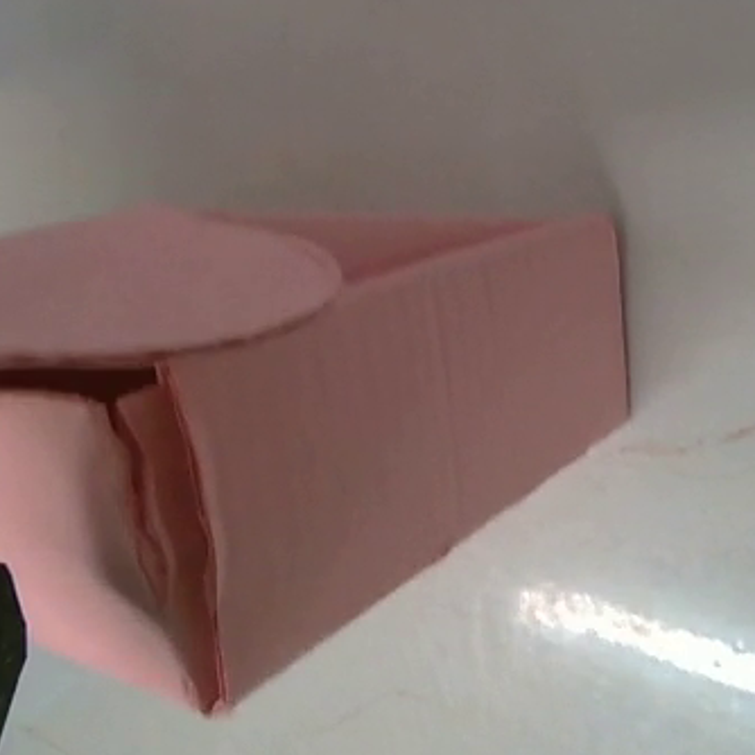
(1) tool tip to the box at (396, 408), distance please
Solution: Looks like 2.9 cm.
